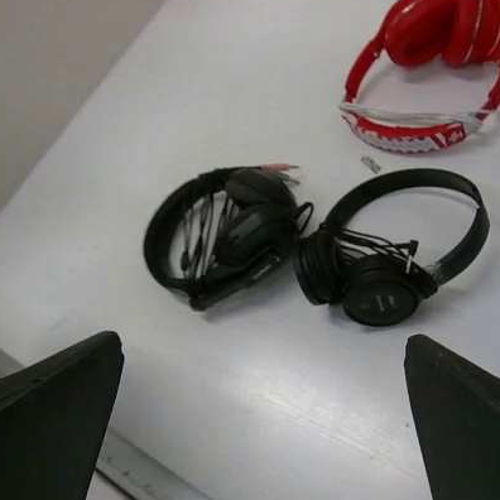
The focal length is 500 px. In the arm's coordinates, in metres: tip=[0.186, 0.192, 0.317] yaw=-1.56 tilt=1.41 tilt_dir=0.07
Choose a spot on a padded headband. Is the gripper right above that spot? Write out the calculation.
Padded headband: at (374, 190)
Spot straight below the gripper: (418, 485)
Offset right in the image ≈ -0.004 m
Offset up in the image ≈ 0.290 m
Image right, in the arm's axes = (cos(yaw), sin(yaw)) = (cos(-1.56), sin(-1.56)) = (0.011, -1.000)
Image up, in the arm's axes = (-sin(yaw), cos(yaw)) = (1.000, 0.011)
Move = offset right × image right + offset up × image up = -0.004 × (0.011, -1.000) + 0.290 × (1.000, 0.011) = (0.290, 0.007) m
Goal = tip + move = (0.186, 0.192) + (0.290, 0.007) = (0.476, 0.199) m
Distance to move = √(0.290² + 0.007²) = 0.290 m
Lined up (within 0.02 m)? 0.290 ≥ 0.02, so no
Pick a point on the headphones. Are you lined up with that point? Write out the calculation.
Headphones: at (365, 273)
Spot straight below the gripper: (418, 485)
Offset right in the image ≈ -0.013 m
Offset up in the image ≈ 0.163 m
Image right, in the arm's axes = (cos(yaw), sin(yaw)) = (cos(-1.56), sin(-1.56)) = (0.011, -1.000)
Image up, in the arm's axes = (-sin(yaw), cos(yaw)) = (1.000, 0.011)
Move = offset right × image right + offset up × image up = -0.013 × (0.011, -1.000) + 0.163 × (1.000, 0.011) = (0.163, 0.015) m
Goal = tip + move = (0.186, 0.192) + (0.163, 0.015) = (0.349, 0.207) m
Distance to move = √(0.163² + 0.015²) = 0.164 m
Lined up (within 0.02 m)? 0.164 ≥ 0.02, so no
